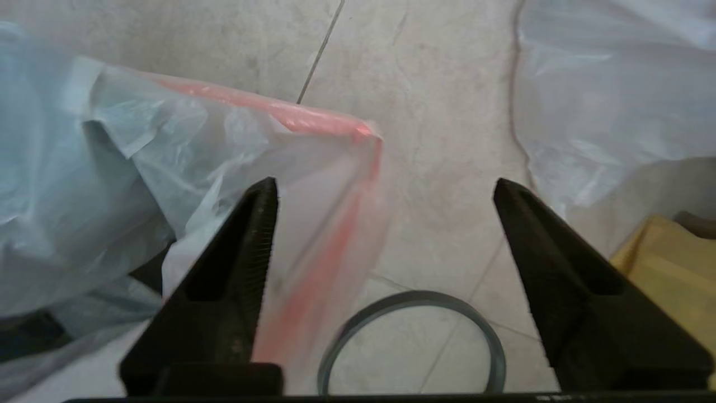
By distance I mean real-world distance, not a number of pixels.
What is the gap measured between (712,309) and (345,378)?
1.412 feet

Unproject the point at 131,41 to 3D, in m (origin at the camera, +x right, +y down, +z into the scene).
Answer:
(-0.230, -0.163, 0.361)

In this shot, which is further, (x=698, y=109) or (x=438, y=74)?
(x=438, y=74)

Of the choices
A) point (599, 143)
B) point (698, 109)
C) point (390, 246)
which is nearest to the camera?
point (698, 109)

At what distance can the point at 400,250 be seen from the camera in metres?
0.46

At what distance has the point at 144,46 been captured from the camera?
1.192 ft

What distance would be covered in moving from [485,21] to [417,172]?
184 mm

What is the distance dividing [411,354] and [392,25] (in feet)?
1.37

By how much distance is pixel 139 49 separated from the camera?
0.36 meters

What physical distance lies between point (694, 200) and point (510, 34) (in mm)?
343

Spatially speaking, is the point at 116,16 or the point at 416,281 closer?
the point at 116,16

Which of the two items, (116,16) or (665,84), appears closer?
(665,84)

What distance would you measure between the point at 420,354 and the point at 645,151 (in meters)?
0.35

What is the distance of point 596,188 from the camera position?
0.43 m

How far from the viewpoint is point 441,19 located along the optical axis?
15.45 inches

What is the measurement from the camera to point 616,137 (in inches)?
13.05

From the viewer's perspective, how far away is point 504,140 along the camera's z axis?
0.43 m

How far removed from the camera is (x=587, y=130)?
347 millimetres

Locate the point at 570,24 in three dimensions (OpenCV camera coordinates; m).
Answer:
(0.207, -0.172, 0.343)

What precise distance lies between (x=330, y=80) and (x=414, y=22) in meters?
0.11

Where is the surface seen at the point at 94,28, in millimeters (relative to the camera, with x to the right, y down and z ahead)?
(-263, -173, 355)

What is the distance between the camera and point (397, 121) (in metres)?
0.41

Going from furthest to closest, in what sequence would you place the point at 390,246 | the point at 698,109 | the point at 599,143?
the point at 390,246
the point at 599,143
the point at 698,109
